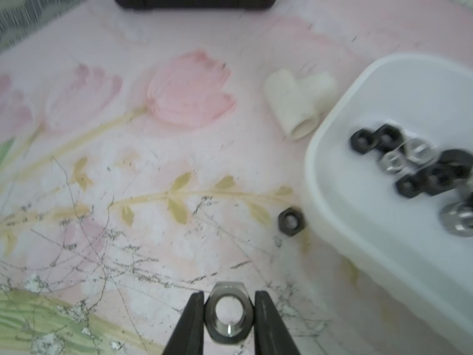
To make space for a caption beside the matte black hexagonal nut at (389, 134), away from the silver nut at (462, 222), should the image be padded on the left or right edge? Left
If the picture were gradually cropped from its right side, which of the matte black hexagonal nut at (389, 134) or the silver nut at (462, 222) would survive longer? The matte black hexagonal nut
